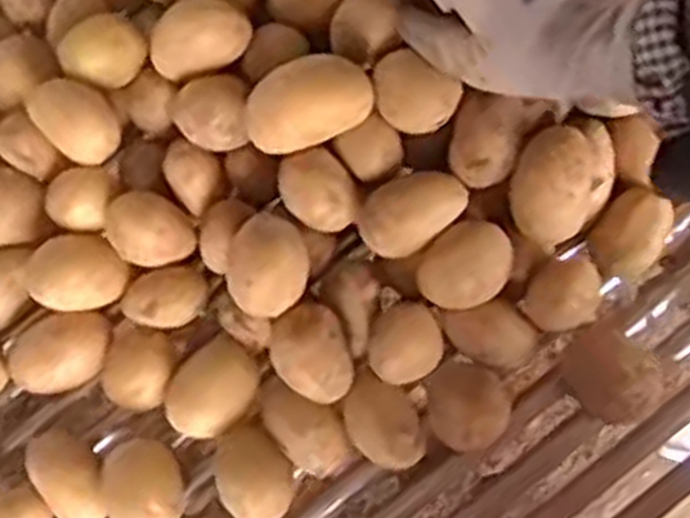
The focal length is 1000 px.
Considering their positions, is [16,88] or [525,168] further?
[16,88]

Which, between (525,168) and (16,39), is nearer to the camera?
(525,168)

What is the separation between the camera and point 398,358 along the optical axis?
594mm

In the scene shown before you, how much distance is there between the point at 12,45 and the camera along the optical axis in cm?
65.4

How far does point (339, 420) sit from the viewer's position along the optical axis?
23.68 inches

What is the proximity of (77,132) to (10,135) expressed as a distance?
0.050m

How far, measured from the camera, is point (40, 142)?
0.630 m

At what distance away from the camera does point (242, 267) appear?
575 millimetres

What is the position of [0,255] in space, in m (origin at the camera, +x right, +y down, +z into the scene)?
(-0.222, -0.002, 0.646)

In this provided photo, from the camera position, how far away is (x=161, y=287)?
0.623 metres

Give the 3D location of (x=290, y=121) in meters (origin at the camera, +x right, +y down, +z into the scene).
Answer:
(-0.031, -0.077, 0.566)

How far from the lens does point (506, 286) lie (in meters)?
0.611

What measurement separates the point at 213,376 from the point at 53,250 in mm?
130

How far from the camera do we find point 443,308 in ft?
1.934

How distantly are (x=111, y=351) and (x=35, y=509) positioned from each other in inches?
4.23

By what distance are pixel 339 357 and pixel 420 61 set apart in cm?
17.7

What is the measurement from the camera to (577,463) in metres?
0.614

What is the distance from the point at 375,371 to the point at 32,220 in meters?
0.242

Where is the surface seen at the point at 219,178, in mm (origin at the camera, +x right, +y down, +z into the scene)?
(-79, -50, 630)

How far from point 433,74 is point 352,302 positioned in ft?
0.482
